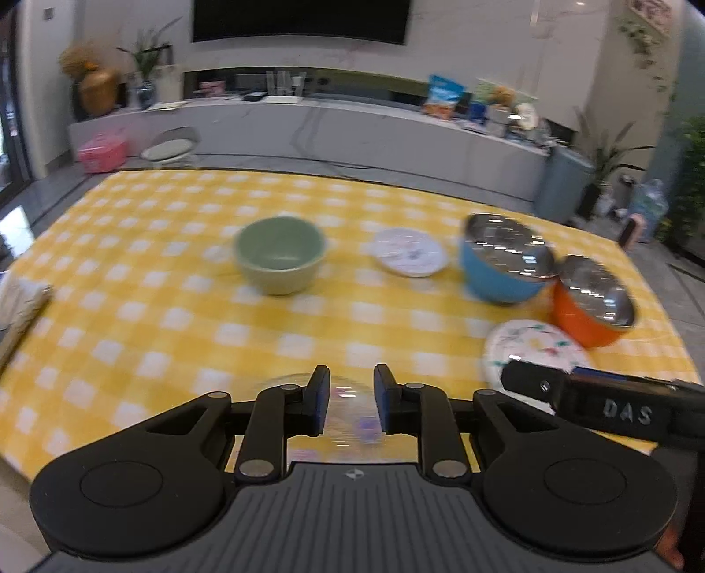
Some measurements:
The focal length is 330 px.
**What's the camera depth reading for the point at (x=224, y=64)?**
1.446 metres

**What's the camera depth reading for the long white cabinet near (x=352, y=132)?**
1.494 metres

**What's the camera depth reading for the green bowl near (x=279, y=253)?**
0.355 metres

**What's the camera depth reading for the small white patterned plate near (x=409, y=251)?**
0.413 metres

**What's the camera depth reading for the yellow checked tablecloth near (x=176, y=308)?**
0.301 metres

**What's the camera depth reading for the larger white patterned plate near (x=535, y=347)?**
0.312 metres

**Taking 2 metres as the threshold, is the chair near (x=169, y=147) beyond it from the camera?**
no

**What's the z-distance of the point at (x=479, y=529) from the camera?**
0.043 metres

